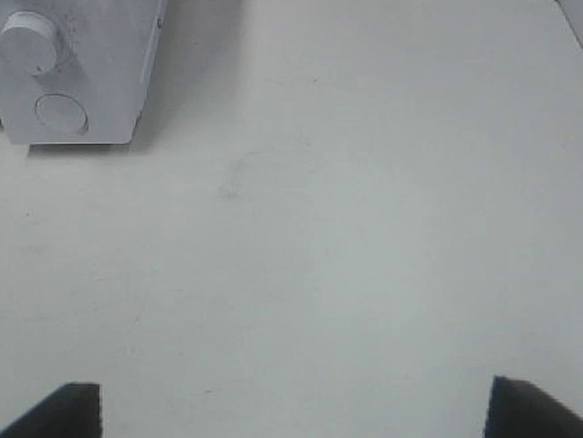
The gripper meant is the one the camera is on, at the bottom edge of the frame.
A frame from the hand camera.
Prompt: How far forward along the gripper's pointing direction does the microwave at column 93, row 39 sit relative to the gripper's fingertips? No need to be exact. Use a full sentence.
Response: Along where the gripper points, the separation between its tips and the microwave at column 93, row 39 is 38 centimetres.

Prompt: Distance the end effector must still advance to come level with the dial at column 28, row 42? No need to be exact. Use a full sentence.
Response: The along-axis distance from the fingertips to the dial at column 28, row 42 works out to 36 centimetres.

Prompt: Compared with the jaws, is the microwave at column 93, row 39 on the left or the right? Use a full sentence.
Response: In the photo, the microwave at column 93, row 39 is found to the left of the gripper.

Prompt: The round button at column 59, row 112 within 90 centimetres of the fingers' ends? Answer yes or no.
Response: Yes

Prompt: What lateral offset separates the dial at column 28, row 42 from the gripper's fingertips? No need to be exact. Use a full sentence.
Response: The lateral offset of the dial at column 28, row 42 from the gripper fingertips is 16 centimetres left.

